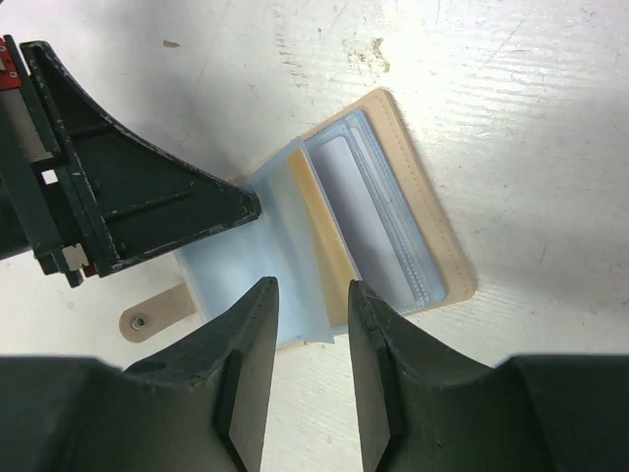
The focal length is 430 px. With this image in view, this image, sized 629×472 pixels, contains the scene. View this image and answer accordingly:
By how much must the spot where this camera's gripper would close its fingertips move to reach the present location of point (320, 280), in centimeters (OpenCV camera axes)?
(0.4, 0.5, 7.3)

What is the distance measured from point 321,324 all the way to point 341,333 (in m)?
0.011

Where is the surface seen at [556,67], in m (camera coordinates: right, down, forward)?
(0.094, -0.065, 0.163)

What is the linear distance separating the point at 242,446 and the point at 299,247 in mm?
149

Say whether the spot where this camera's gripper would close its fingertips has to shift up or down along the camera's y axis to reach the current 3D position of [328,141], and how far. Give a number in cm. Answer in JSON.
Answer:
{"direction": "up", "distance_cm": 6.5}

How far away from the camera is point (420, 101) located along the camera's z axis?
0.189 metres

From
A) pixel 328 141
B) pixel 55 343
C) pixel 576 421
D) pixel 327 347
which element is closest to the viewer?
pixel 576 421

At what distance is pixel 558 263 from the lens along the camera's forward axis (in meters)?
0.178

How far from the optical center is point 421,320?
212mm

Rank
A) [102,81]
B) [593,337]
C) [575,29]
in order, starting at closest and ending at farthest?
[575,29] → [593,337] → [102,81]

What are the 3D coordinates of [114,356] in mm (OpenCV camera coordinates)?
(-159, 96, 340)

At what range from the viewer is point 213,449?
6.0 cm

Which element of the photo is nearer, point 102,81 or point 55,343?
point 102,81

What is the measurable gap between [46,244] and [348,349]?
15.4 centimetres

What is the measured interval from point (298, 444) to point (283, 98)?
209mm

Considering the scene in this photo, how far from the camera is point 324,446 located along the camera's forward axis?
0.852 ft

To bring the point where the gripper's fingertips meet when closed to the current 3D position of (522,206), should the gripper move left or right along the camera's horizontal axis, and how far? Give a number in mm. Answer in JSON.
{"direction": "right", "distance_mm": 89}

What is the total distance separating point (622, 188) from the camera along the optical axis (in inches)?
6.35

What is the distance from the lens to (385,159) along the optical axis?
202 mm

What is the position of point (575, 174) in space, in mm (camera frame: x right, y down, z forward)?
(104, -25, 168)

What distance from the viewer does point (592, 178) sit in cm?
16.5

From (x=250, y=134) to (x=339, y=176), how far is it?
0.058 m

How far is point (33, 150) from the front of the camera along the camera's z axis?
0.165 metres

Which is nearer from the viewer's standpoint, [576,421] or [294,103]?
[576,421]

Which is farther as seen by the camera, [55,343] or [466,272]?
[55,343]

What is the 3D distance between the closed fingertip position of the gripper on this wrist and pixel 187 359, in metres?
0.076
